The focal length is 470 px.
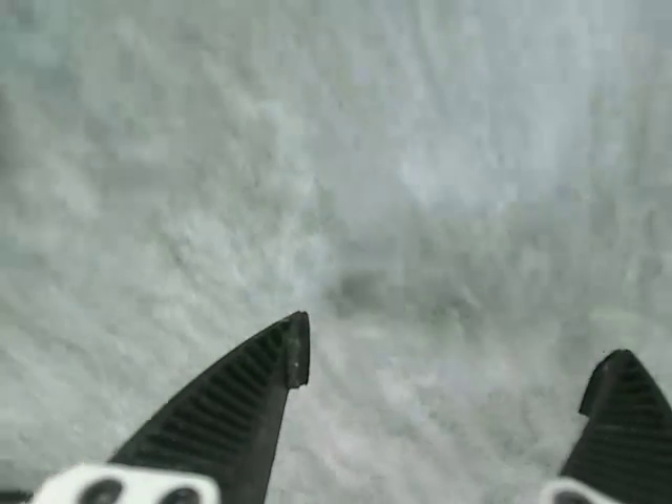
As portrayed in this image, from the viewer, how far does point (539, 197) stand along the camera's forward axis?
0.103m

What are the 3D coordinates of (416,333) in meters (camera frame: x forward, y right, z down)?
(0.131, 0.019, 0.022)

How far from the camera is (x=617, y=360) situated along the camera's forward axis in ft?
0.339

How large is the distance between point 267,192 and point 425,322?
55 mm

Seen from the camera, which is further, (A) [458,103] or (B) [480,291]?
(B) [480,291]

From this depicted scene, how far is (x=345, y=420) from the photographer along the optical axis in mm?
157

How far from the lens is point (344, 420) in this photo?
157 millimetres

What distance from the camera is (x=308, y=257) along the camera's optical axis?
0.121m

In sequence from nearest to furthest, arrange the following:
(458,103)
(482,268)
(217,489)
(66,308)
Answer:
(217,489), (458,103), (482,268), (66,308)

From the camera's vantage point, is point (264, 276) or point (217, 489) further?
point (264, 276)

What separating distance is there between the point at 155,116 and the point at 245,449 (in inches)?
2.85

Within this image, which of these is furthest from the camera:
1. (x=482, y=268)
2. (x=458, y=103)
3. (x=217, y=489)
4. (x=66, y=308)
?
(x=66, y=308)

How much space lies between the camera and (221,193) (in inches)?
4.47

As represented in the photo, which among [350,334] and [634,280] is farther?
[350,334]

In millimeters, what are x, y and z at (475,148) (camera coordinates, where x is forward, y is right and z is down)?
(99, 27, -22)

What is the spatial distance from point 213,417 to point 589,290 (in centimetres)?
9.0

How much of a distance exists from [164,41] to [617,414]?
4.52 inches

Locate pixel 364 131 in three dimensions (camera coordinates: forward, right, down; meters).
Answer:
(0.100, 0.004, -0.026)

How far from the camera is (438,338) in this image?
0.429 feet

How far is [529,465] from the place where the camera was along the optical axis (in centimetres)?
15.7

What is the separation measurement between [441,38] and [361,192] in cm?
3.6

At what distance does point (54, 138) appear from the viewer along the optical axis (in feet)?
0.365

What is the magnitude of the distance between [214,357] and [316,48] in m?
0.098
